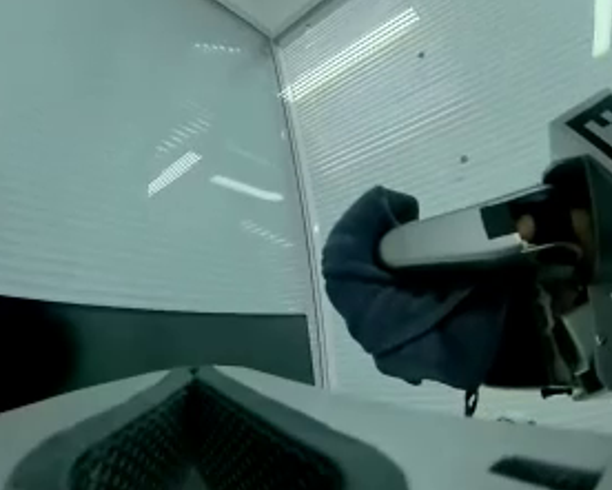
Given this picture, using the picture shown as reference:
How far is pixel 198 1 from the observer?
3.099 feet

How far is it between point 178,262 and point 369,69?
2.890 feet

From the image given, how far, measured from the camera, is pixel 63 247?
46.8 centimetres

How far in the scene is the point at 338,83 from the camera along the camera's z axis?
113.6 centimetres

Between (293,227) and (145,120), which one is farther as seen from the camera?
(293,227)

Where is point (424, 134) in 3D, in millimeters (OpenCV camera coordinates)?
(346, -301, 957)

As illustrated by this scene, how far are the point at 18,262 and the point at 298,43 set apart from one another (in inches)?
50.96

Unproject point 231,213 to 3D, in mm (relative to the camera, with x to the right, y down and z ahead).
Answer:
(-187, -79, 847)

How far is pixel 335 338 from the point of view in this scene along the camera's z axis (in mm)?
1044

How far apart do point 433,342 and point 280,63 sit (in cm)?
135.4

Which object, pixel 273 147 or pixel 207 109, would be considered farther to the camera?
pixel 273 147

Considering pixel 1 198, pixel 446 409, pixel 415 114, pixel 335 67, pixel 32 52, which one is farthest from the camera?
pixel 335 67

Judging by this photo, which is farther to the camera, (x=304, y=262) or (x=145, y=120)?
(x=304, y=262)

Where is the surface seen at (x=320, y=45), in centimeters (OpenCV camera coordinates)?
(9.6, -75.3, 119.3)

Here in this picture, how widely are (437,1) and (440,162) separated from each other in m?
0.53

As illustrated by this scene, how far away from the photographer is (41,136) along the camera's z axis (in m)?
0.45

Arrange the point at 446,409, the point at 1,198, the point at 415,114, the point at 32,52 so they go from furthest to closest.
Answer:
the point at 415,114 → the point at 446,409 → the point at 32,52 → the point at 1,198

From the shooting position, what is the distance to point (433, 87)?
94.6 centimetres

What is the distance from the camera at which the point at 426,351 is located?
0.18 meters

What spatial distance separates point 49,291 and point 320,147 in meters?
0.95

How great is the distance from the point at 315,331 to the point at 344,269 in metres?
0.89

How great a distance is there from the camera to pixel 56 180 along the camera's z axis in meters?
0.47

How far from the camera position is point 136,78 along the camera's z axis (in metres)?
0.66
